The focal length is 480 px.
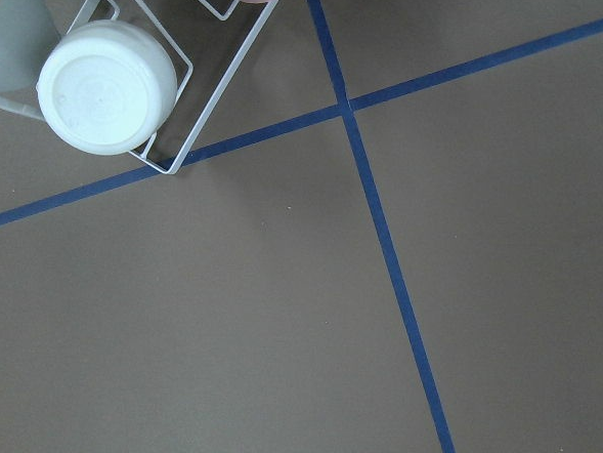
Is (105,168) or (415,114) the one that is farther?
(105,168)

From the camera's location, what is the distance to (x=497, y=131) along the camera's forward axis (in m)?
0.373

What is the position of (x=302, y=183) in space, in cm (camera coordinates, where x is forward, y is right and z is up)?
(39.1, 0.1, 3.5)

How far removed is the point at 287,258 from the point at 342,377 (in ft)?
0.361

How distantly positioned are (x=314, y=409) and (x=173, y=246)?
0.597 ft

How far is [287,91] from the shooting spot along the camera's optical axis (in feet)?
1.268

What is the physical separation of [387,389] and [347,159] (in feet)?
0.636

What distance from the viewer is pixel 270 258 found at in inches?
15.64

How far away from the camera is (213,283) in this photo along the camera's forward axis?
403 millimetres

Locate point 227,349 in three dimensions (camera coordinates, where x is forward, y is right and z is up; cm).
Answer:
(40.6, -6.3, -10.5)

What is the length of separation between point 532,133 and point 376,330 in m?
0.200

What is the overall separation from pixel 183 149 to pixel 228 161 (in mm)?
37

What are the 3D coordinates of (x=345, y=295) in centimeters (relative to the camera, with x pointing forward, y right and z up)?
(39.4, 3.6, -5.7)

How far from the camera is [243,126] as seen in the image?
0.392 meters

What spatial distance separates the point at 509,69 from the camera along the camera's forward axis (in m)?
0.369

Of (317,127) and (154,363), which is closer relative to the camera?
(317,127)

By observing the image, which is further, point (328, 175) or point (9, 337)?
point (9, 337)

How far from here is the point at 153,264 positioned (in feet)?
1.335

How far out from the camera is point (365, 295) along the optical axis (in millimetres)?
392

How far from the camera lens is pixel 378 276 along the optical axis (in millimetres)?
390

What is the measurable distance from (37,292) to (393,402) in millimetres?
320
